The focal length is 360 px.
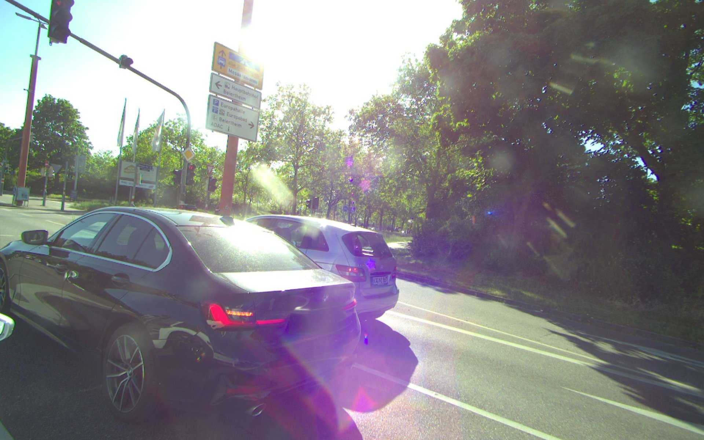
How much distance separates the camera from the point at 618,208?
1379 cm

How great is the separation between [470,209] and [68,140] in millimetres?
60291

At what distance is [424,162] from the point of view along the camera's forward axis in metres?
32.5

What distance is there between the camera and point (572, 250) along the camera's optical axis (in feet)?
41.7

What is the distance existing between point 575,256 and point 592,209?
3044mm

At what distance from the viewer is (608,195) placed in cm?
1551

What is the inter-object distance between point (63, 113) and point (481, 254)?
65.1 meters

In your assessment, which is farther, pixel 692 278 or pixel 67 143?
pixel 67 143

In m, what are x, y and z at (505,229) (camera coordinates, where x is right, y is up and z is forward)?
(6.78, 0.03, 16.10)

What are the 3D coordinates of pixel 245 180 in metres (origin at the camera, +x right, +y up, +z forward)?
(-17.69, 7.78, 59.19)

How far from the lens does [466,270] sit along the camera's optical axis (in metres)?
14.6

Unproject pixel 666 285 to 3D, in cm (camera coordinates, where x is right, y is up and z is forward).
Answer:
(910, -155, 1054)

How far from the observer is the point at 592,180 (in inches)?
575

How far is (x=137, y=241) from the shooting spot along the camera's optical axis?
9.00 feet

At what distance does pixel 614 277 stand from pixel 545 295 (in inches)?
80.8

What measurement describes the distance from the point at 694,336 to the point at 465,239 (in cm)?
809

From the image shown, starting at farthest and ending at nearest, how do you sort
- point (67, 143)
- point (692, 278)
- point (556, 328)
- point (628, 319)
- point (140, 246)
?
point (67, 143) > point (692, 278) > point (628, 319) > point (556, 328) > point (140, 246)

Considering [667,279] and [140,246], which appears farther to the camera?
[667,279]

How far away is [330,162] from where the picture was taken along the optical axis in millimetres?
34555

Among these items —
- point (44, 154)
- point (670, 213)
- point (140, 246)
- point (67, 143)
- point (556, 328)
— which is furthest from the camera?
point (67, 143)

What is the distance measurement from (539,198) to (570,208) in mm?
1314

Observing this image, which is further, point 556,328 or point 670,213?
point 670,213

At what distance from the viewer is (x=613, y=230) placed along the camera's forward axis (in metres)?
15.0
